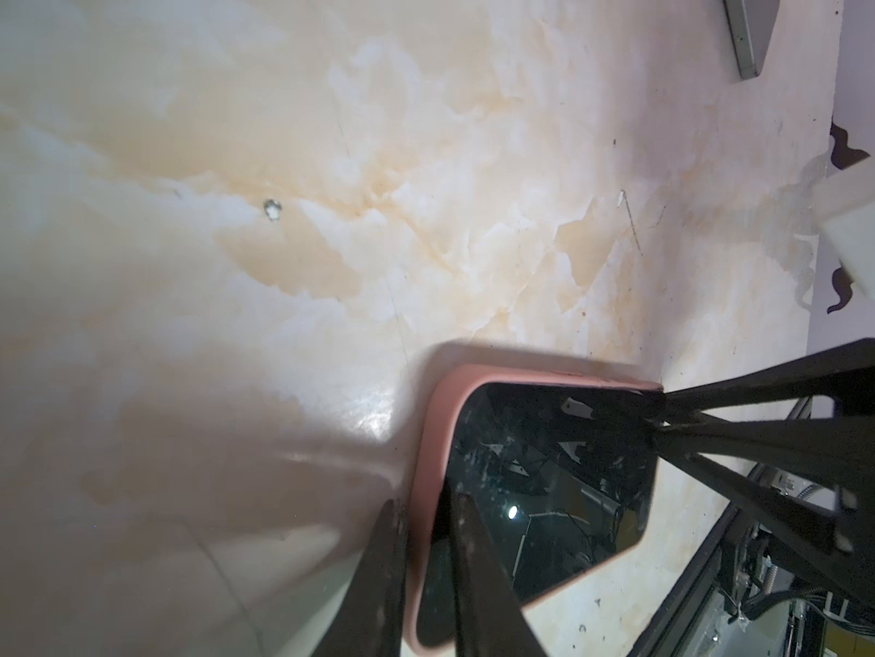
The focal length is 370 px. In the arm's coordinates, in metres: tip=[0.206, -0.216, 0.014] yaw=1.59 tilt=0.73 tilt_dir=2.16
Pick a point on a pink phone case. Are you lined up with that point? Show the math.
Pink phone case: at (425, 483)
Going straight down, the gripper lands at: (423, 526)
Offset right in the picture ≈ 0.000 m
Offset up in the picture ≈ 0.011 m
Picture right, in the arm's axes = (cos(yaw), sin(yaw)) = (cos(1.59), sin(1.59)) = (-0.019, 1.000)
Picture up, in the arm's axes = (-sin(yaw), cos(yaw)) = (-1.000, -0.019)
Move = offset right · picture right + offset up · picture up = 0.000 · (-0.019, 1.000) + 0.011 · (-1.000, -0.019) = (-0.011, 0.000) m
Goal = tip + move = (0.206, -0.216) + (-0.011, 0.000) = (0.195, -0.216) m
Distance to move = √((-0.011)² + 0.000²) = 0.011 m
Lined up (within 0.02 m)? 0.011 < 0.02, so yes
